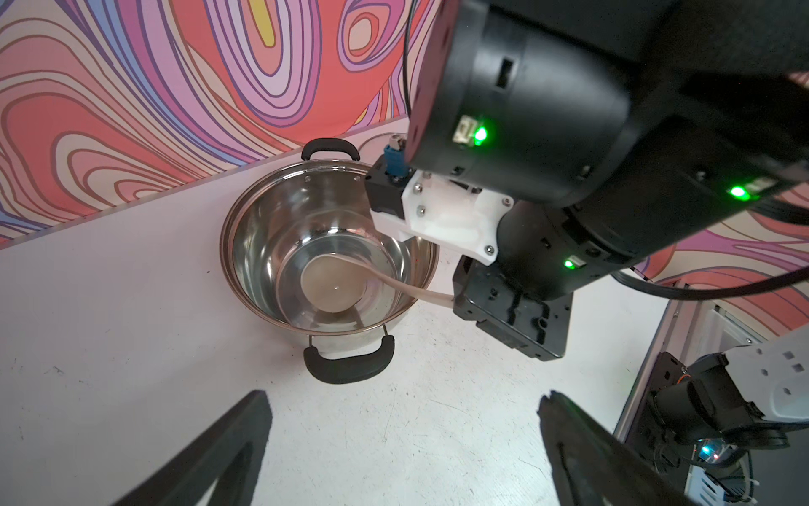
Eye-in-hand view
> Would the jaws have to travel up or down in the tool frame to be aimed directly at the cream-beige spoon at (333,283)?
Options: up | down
down
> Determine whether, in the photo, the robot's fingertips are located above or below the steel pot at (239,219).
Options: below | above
below
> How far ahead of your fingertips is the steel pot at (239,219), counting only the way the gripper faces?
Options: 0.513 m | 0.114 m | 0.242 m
0.242 m
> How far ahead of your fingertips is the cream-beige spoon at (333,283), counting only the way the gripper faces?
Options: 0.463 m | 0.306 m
0.306 m
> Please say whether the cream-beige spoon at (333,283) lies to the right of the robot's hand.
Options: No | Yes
No
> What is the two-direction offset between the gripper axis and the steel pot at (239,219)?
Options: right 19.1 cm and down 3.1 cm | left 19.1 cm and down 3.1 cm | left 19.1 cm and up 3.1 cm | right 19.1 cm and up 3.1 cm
left 19.1 cm and down 3.1 cm
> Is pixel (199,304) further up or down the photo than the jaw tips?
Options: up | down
up
